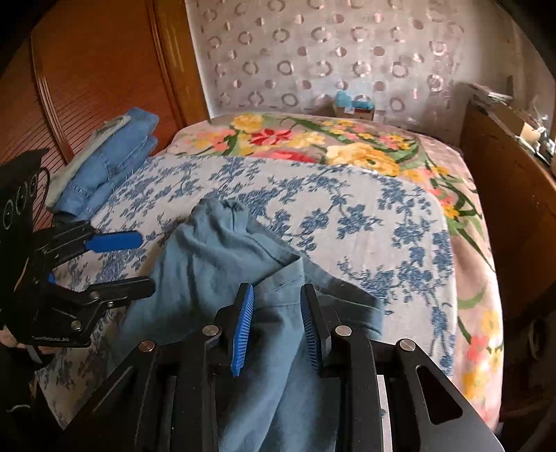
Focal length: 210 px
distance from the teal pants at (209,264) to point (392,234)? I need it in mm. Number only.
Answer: 184
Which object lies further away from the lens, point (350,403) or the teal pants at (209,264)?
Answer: teal pants at (209,264)
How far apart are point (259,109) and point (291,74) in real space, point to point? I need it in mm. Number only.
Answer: 462
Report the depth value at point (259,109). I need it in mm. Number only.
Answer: 1760
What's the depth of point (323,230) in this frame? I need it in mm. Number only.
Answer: 221
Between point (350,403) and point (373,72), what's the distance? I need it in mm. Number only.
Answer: 1878
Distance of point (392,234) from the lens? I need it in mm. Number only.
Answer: 206
